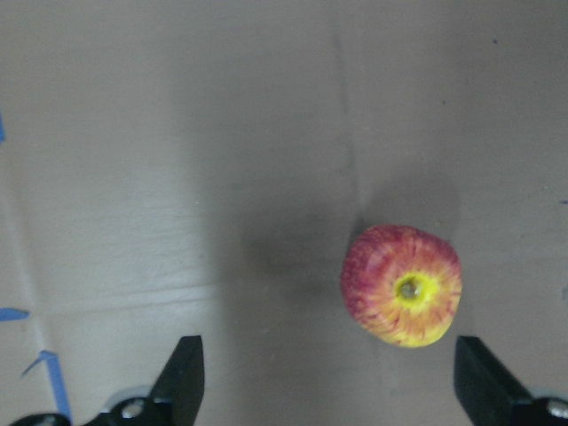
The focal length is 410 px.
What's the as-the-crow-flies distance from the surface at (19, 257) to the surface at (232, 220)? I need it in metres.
It's about 0.161 metres.

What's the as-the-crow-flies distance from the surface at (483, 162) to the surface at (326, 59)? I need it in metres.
It's about 0.129 metres.

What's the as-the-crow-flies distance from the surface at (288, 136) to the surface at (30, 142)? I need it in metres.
It's about 0.183 metres.

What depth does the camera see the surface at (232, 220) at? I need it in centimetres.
That's 29.2 centimetres.

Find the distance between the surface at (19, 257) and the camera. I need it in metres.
Roughly 0.301 metres.

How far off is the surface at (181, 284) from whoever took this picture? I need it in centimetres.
The camera is 29.9 centimetres from the surface at (181, 284).

